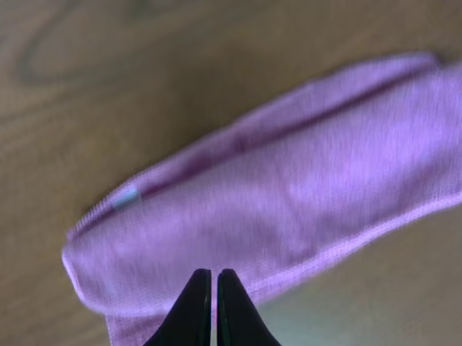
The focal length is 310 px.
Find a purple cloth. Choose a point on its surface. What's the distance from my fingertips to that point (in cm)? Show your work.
Where the fingertips would meet: at (209, 284), depth ≈ 9.5 cm
Purple cloth: at (381, 144), depth ≈ 19.7 cm
Ahead = object depth - fingertip depth = 19.7 - 9.5 = 10.2 cm
Right of the fingertips ≈ 10.8 cm
Down from the fingertips ≈ -5.2 cm
Total distance = √(ahead² + right² + down²) = √(10.2² + 10.8² + (-5.2)²) = 15.7 cm
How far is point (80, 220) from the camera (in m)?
0.228
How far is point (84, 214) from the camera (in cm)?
22.8
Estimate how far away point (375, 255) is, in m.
0.213
